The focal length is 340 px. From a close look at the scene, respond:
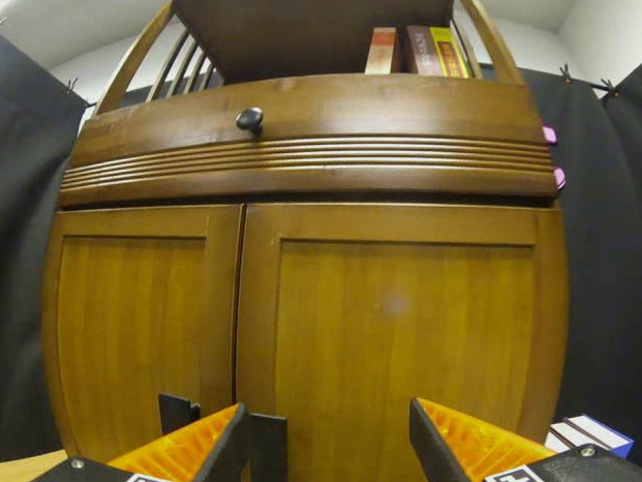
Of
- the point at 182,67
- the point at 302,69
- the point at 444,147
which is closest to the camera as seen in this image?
the point at 444,147

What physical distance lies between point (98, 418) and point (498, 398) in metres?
0.44

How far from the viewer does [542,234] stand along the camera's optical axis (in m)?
0.24

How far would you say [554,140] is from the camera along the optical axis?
811 mm

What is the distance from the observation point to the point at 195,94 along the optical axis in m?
0.36

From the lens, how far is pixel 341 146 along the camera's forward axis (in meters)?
0.30

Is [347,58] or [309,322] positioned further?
[347,58]

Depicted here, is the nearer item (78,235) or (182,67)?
(78,235)

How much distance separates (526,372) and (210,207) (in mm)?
339

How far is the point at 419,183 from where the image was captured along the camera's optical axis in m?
0.28

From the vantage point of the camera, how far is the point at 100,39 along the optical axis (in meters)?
1.84

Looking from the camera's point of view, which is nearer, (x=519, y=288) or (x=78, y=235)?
(x=519, y=288)

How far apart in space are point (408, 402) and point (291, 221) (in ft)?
0.67

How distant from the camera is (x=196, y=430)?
0.369 feet

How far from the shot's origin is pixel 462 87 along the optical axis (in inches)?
11.98

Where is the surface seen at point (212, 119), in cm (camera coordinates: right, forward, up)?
(-12.3, 34.1, 15.8)

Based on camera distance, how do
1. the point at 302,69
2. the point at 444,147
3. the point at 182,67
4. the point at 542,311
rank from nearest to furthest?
the point at 542,311
the point at 444,147
the point at 182,67
the point at 302,69

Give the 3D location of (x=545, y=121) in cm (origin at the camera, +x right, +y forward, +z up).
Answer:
(73.5, 83.9, 45.3)

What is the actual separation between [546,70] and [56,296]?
5.237 ft

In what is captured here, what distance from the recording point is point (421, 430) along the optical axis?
121mm

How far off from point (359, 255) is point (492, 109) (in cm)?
22.9

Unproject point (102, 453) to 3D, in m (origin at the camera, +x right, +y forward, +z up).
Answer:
(-0.287, 0.272, -0.312)

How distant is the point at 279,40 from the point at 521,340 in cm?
84.1
